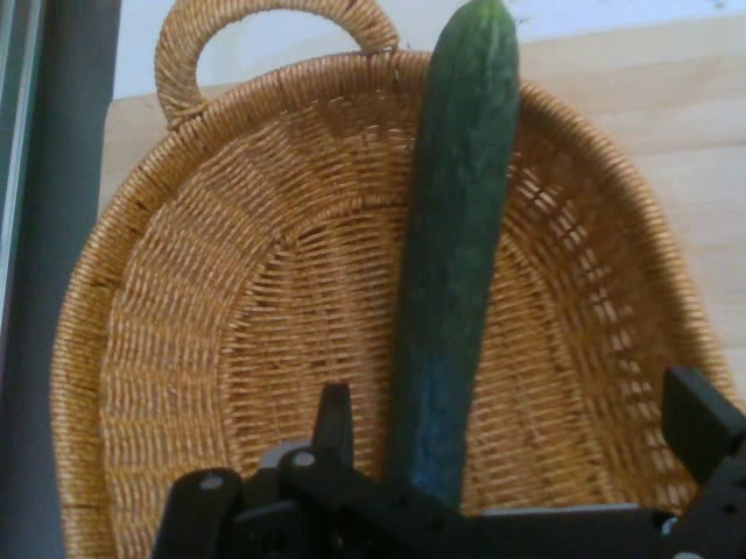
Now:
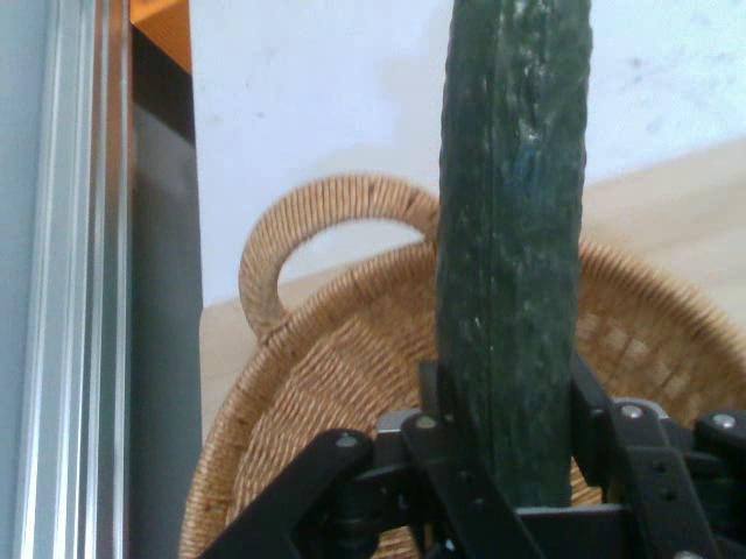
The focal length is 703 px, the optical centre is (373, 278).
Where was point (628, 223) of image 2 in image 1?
[563, 82]
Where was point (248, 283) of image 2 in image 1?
[165, 57]
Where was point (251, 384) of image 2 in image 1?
[155, 169]
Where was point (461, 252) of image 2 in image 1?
moved
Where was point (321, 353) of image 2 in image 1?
[234, 154]
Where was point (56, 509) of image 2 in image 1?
out of view
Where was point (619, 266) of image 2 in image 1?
[546, 106]
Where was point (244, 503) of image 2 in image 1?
[133, 289]
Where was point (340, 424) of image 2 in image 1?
[245, 233]
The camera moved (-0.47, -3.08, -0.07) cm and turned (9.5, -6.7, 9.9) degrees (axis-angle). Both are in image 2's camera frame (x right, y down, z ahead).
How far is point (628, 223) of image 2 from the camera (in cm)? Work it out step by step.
In image 1: (563, 82)
Lens distortion: small
Corrected for the turn = (563, 82) rotated by (-9.5, 6.7, -9.9) degrees = (618, 162)
Disparity in y = 162 - 223 = -61 px
Pixels from centre = 162 - 278 = -116 px
Depth = (focal length * move down - pixels from centre * move ahead) / disparity = (703 * (-3.08) - (-116) * (-0.07)) / (-61) = (-2165.24 - 8.12) / (-61) = -2173.36 / (-61) = 35.6 cm
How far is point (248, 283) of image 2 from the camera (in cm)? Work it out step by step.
In image 1: (165, 57)
Lens distortion: small
Corrected for the turn = (165, 57) rotated by (-9.5, 6.7, -9.9) degrees = (234, 213)
Disparity in y = 213 - 283 = -70 px
Pixels from centre = 213 - 278 = -65 px
Depth = (focal length * move down - pixels from centre * move ahead) / disparity = (703 * (-3.08) - (-65) * (-0.07)) / (-70) = (-2165.24 - 4.55) / (-70) = -2169.79 / (-70) = 31.0 cm
